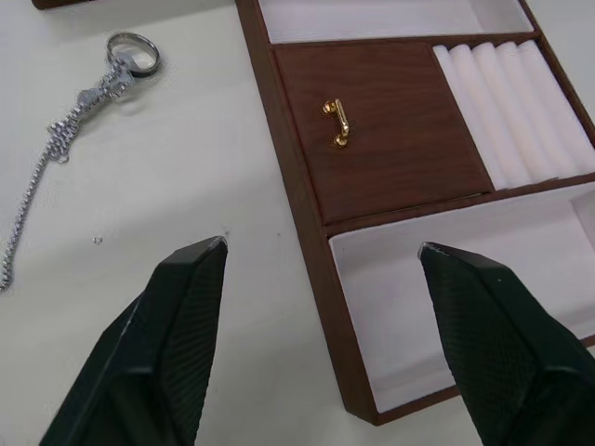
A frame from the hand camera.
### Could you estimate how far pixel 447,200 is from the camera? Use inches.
5.5 in

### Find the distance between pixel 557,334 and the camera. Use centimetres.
6.0 cm

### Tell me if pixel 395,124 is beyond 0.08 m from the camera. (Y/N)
Y

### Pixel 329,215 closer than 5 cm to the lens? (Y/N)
N

